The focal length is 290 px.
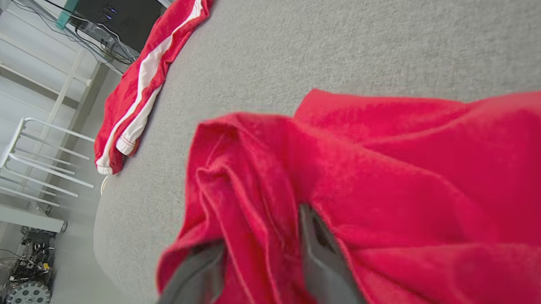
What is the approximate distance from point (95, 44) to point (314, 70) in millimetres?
1880

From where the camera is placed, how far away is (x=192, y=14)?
0.374 m

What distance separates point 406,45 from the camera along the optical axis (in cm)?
14.3

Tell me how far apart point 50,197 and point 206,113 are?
2536 mm

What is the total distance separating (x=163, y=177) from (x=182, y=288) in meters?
0.219

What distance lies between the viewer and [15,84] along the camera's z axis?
216.4 cm

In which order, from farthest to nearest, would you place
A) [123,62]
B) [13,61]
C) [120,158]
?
[13,61] → [123,62] → [120,158]

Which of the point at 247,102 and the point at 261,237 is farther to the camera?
the point at 247,102

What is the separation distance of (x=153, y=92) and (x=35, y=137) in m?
2.271

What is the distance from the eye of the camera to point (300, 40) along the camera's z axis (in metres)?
0.203

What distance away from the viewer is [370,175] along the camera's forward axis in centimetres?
10.3

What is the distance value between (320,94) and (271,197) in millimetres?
78

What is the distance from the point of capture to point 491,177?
91mm

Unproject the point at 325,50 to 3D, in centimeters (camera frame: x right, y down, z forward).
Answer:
(3.2, -6.0, 18.1)

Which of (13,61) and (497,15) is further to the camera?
(13,61)

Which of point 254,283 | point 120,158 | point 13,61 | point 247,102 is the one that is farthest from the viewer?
point 13,61

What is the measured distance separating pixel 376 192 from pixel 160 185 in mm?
221

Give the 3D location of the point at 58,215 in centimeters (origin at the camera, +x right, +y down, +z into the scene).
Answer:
(-171.9, 50.5, 218.0)

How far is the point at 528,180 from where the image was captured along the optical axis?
8.6 centimetres

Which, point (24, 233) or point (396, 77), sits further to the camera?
point (24, 233)

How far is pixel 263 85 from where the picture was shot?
0.691 ft

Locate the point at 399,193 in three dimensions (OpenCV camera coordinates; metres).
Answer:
(0.044, 0.014, 0.098)

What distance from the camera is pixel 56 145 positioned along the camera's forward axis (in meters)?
2.148
